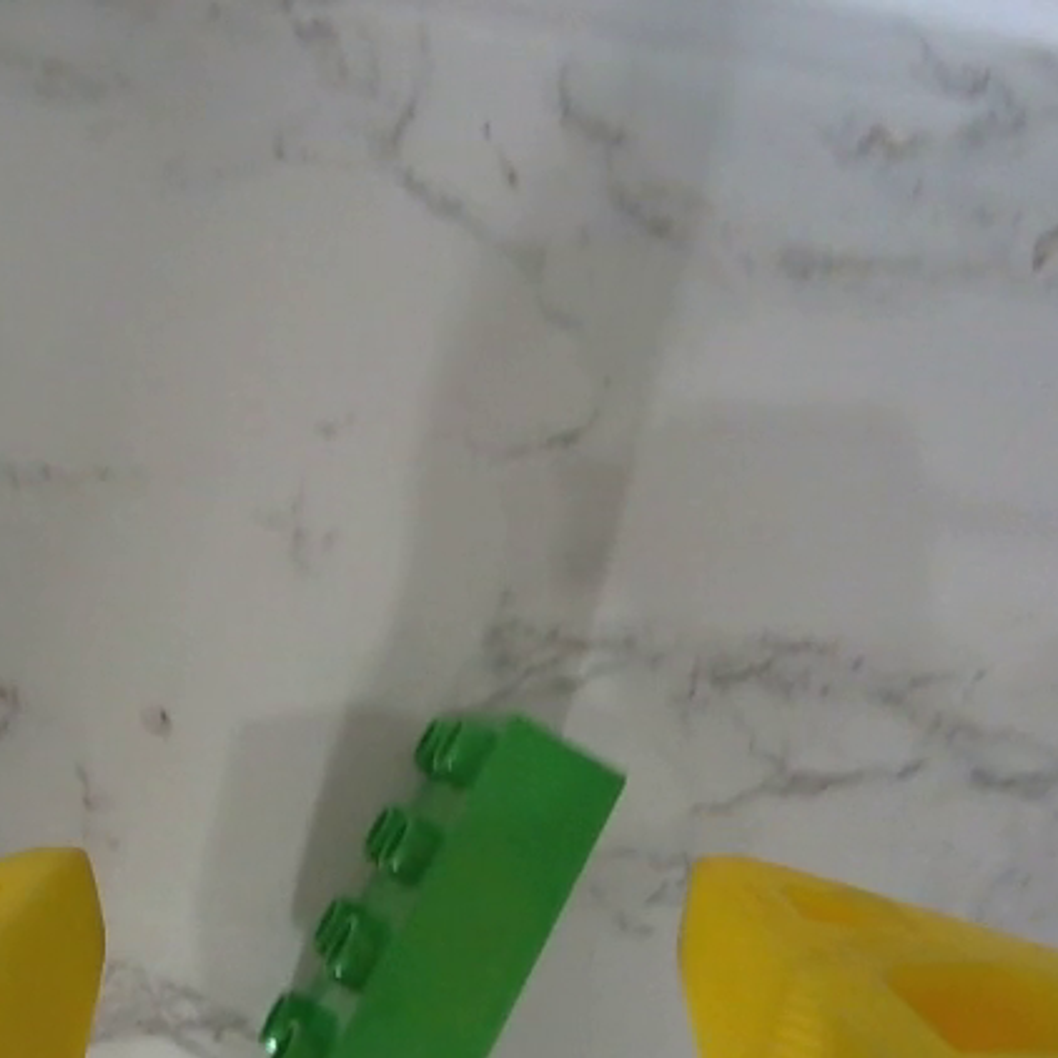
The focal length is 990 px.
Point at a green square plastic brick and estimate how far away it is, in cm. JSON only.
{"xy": [382, 1041], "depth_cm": 12.8}
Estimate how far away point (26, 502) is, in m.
0.158
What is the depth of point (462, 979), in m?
0.131
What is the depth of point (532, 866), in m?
0.134
